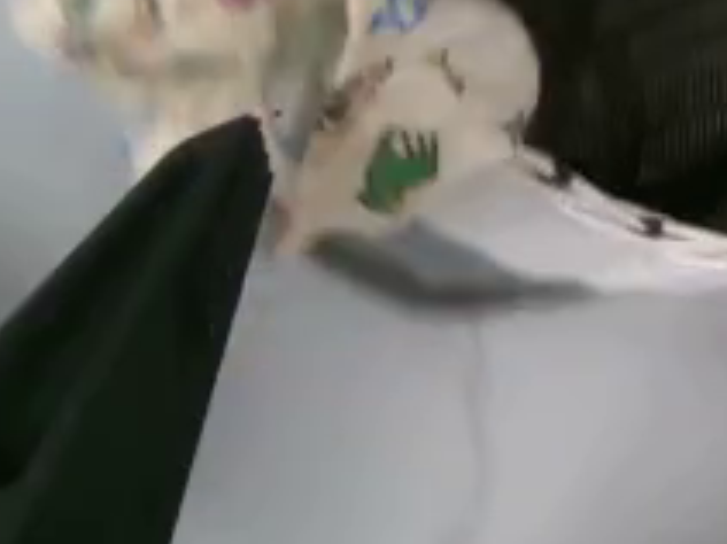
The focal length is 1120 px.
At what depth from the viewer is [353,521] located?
31.93 inches

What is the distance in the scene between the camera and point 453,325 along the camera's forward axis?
83.7 cm

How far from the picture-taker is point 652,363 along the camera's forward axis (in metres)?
0.890

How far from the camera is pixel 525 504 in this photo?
33.53 inches

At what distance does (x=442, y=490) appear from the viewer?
83.1 centimetres

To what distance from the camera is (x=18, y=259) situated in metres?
0.750

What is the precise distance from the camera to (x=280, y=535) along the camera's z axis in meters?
0.795

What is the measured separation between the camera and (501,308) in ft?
2.784
